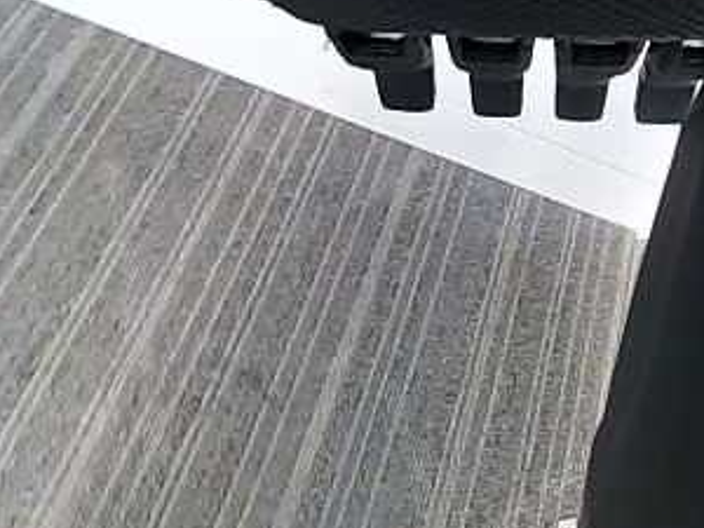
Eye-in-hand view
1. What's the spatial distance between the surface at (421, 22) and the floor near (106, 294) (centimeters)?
60.2
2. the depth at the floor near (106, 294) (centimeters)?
64.4
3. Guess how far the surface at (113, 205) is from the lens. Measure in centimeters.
66.9
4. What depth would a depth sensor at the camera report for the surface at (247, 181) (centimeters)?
69.0
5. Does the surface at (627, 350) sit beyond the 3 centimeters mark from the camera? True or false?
True
